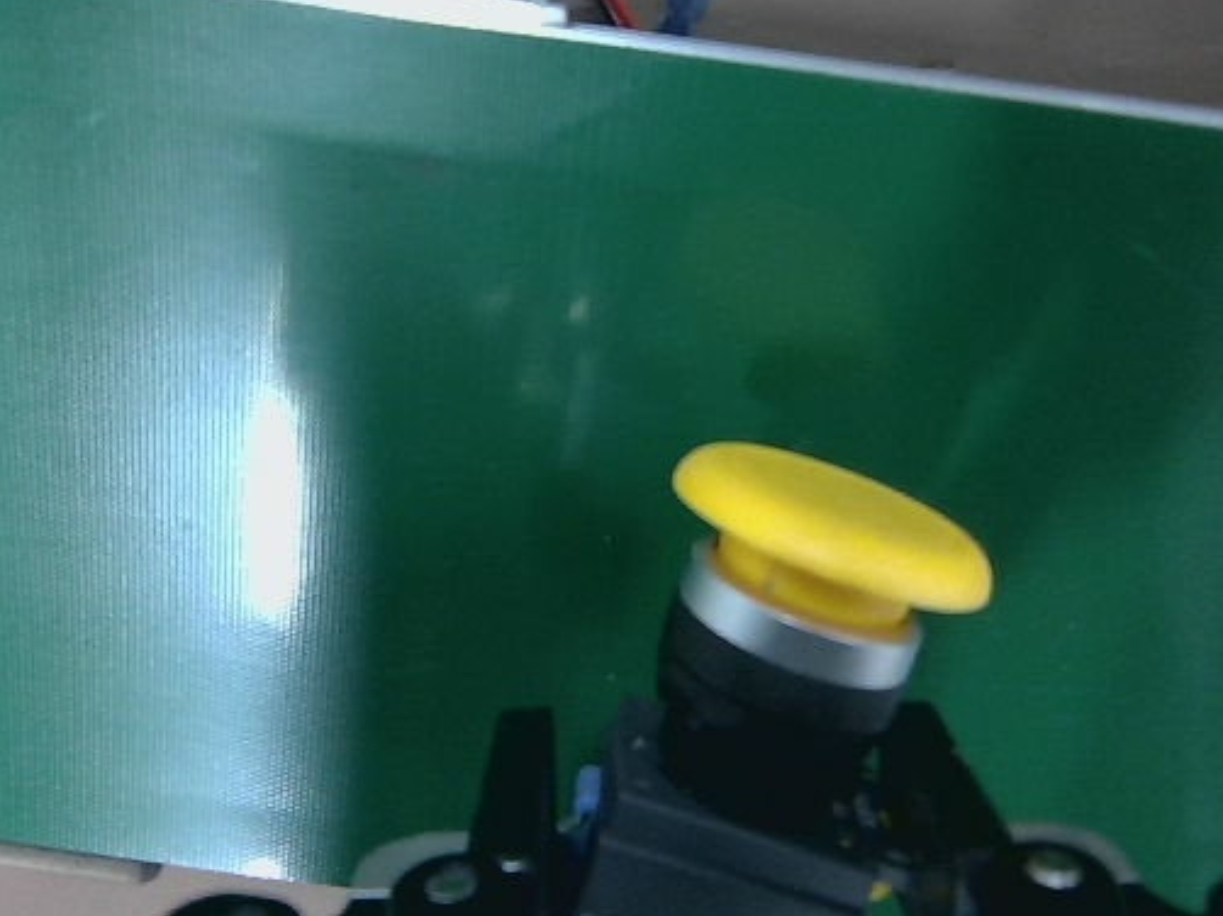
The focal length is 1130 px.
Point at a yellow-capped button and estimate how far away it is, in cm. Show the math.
Position in the image: (827, 544)
Edges: (672, 484), (980, 607)
Span in the image = √((980 − 672)² + (607 − 484)²) = 332 px
Real span ≈ 4.1 cm
Distance from the camera = focal length × real span ÷ span in the image = 1130 × 4.1 ÷ 332 = 14.0 cm
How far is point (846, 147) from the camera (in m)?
0.16
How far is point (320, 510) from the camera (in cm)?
17.6
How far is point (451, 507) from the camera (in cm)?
17.5
